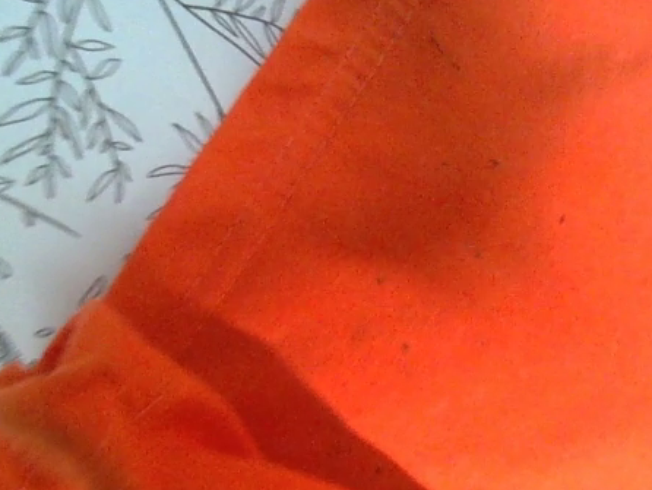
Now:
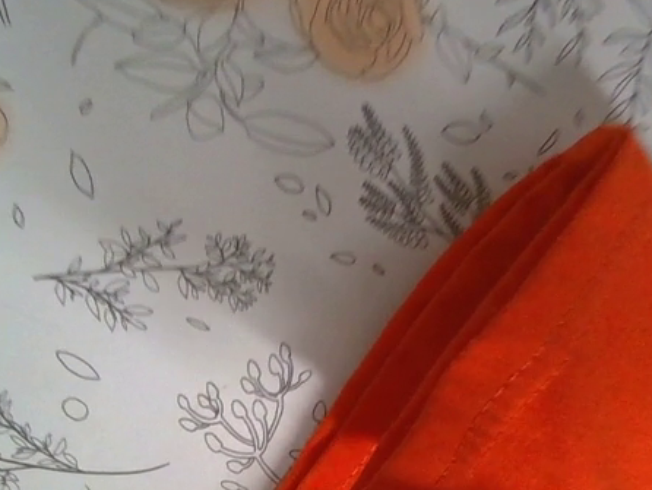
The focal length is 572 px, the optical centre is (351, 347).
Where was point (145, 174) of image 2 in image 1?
out of view
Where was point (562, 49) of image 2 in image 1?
[95, 182]
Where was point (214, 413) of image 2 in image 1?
out of view
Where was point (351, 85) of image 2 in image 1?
out of view
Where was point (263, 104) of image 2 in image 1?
out of view
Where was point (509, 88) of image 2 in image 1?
[29, 228]
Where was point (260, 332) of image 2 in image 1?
out of view
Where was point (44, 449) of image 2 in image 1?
out of view
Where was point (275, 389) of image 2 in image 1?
out of view
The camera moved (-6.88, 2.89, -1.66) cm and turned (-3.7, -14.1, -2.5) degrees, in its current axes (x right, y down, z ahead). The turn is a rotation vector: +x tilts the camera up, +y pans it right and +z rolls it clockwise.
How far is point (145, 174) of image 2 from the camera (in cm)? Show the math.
Same point in image 1: out of view, so can't triangulate
Depth by eye ≈ 13.1 cm
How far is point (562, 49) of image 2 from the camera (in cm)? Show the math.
Same point in image 1: (95, 182)
Lens distortion: small
Corrected for the turn = (95, 182) rotated by (3.7, 14.1, 2.5) degrees = (254, 147)
Disparity in x = 254 - 562 = -308 px
Pixels from centre = 254 - 351 = -97 px
Depth = (focal length × move right - pixels from centre × move ahead) / disparity = (572 × (-6.88) - (-97) × (-1.66)) / (-308) = (-3935.36 - 161.02) / (-308) = -4096.38 / (-308) = 13.3 cm
